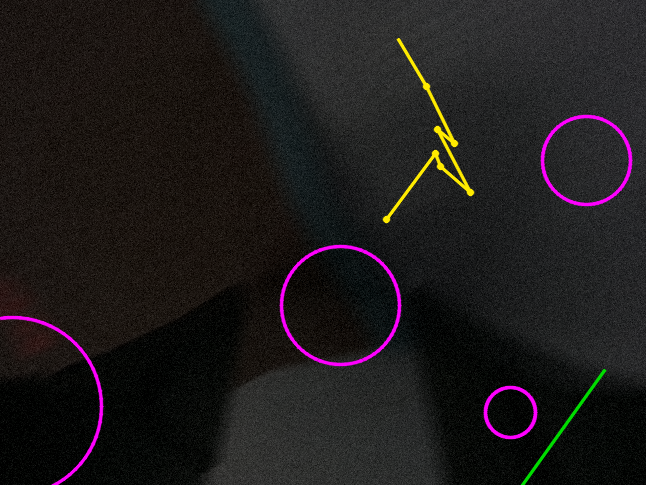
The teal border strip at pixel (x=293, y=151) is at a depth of 142 mm.
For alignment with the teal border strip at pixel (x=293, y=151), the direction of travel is left.
